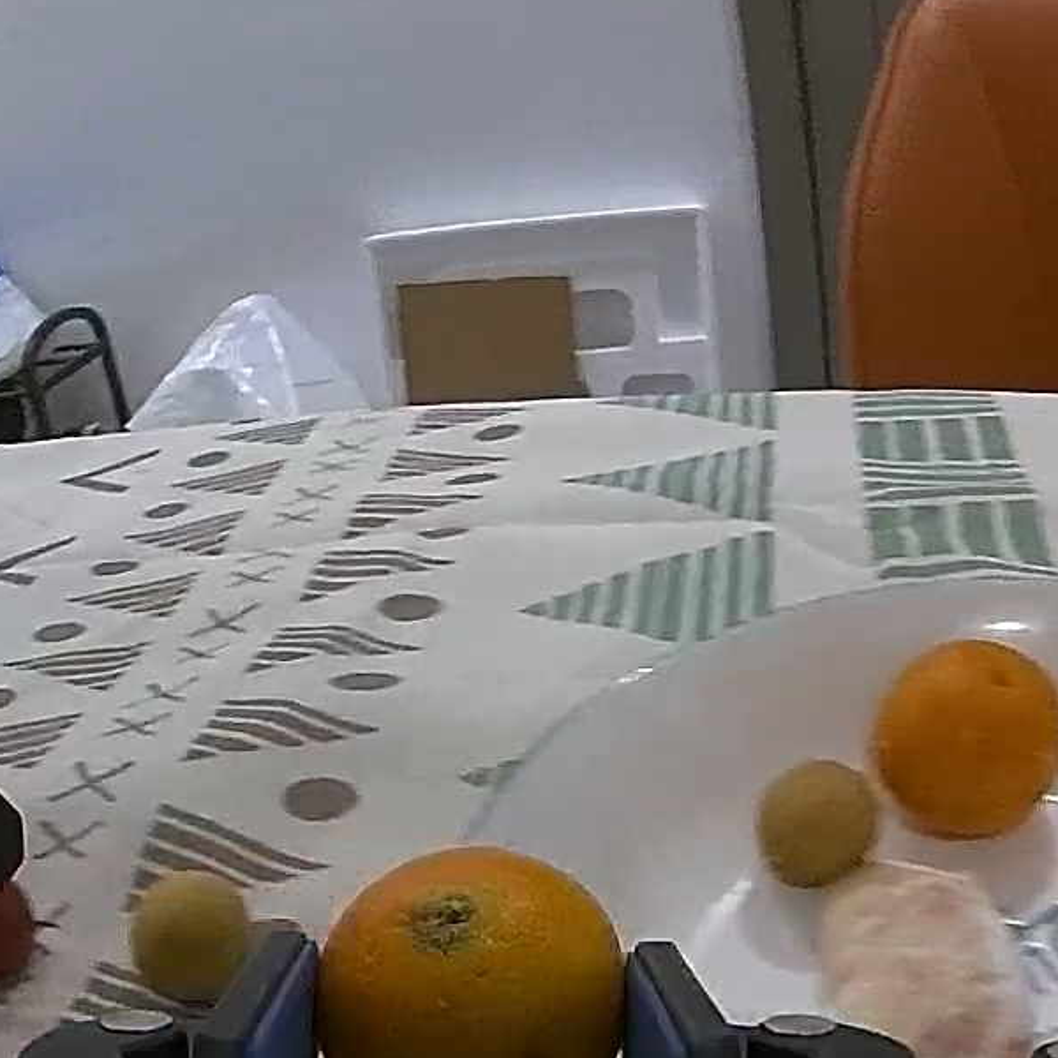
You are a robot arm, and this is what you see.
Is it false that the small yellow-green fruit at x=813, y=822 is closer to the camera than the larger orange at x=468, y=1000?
yes
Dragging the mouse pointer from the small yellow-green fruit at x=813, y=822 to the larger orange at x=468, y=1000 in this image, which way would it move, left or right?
left
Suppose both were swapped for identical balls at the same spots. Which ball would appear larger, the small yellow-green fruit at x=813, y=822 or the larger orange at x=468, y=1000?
the larger orange
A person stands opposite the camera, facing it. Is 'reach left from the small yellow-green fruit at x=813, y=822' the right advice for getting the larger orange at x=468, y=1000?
no
